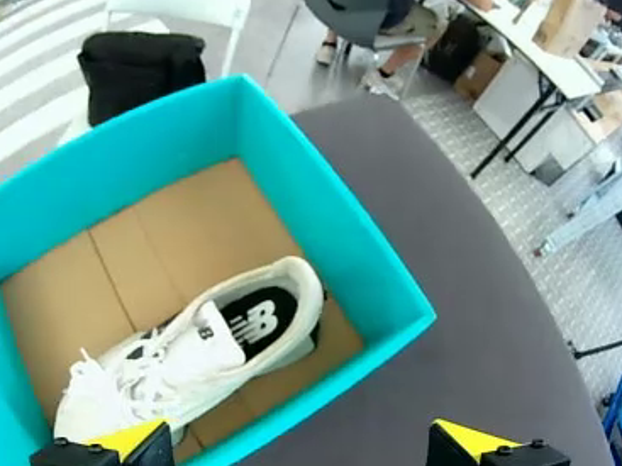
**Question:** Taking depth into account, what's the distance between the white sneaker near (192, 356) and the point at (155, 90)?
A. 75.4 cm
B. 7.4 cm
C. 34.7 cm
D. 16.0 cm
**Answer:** A.

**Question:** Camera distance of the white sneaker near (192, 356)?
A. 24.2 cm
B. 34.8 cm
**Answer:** A.

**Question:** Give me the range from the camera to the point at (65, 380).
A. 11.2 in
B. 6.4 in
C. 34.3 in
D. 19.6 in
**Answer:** A.

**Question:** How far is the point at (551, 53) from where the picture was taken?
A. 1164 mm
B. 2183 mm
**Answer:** A.

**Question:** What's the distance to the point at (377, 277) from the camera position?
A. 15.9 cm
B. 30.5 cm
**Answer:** B.

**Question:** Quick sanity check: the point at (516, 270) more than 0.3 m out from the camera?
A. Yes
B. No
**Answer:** A.

